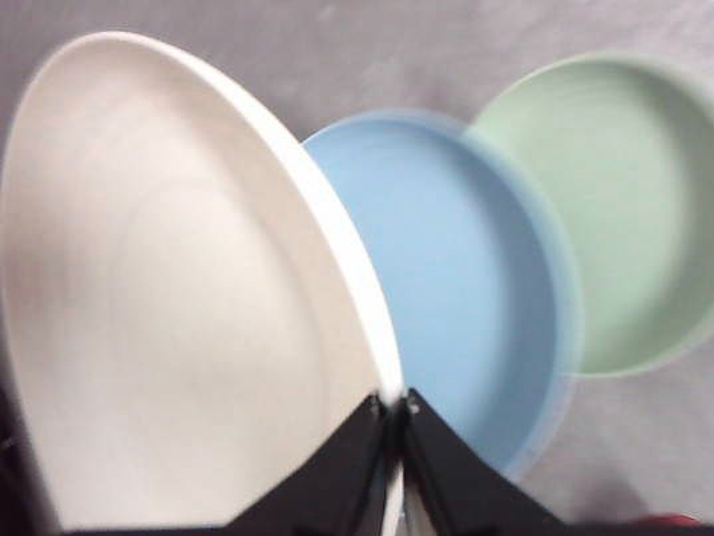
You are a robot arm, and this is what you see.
Tell me the distance between the camera and the spot at pixel column 533, row 9. [centimeters] No need to be exact. Digits only.
63
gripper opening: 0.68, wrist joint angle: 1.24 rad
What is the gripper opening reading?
It reads 0.68.
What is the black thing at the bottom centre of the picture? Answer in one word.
Gripper
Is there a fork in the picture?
No, there isn't.
Going by depth from the camera, is the point @ column 184, row 302 the nearer one relative to the spot at pixel column 685, row 365? Write 1 for yes and 0 for no.
1
Determine whether the spot at pixel column 706, row 456 or the spot at pixel column 133, row 281 is closer to the camera.
spot at pixel column 133, row 281
How far does the camera sit from the spot at pixel column 455, row 13? [centimeters] No need to be exact. Digits only.
59
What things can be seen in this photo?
Three round dishes, black gripper fingers, a grey surface, and a bit of something red.
